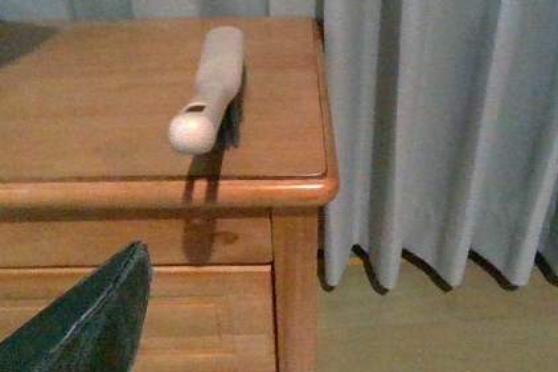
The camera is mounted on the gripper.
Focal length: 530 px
So is the wooden nightstand left of the fingers, or right of them?
A: right
B: left
B
Would the gripper still be short of the wooden nightstand after advancing 12cm in the direction it points?
A: No
B: Yes
B
